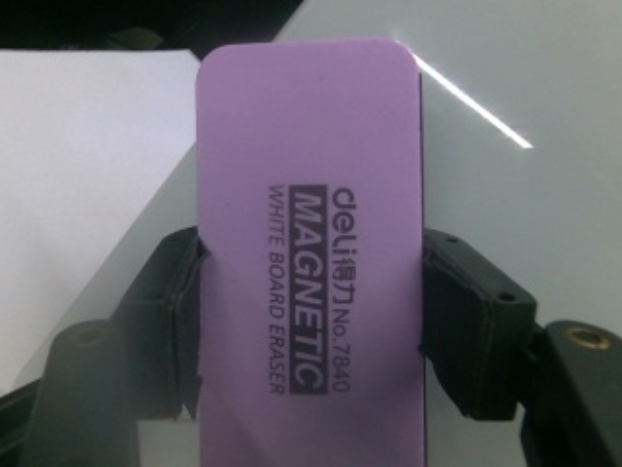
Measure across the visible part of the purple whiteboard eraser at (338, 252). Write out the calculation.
Real span ≈ 4.0 cm
Endpoints: (211, 254), (421, 252)
Apparent span = √((421 - 211)² + (254 - 252)²) = 210 px
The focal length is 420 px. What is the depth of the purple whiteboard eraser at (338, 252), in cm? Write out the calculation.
Distance = focal length × real span / apparent span = 420 × 4.0 / 210 = 8.0 cm
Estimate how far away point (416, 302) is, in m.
0.079
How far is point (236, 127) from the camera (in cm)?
8.5
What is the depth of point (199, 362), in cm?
8.3
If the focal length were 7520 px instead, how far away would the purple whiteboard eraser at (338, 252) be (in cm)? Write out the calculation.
Distance = focal length × real span / apparent span = 7520 × 4.0 / 210 = 143.2 cm
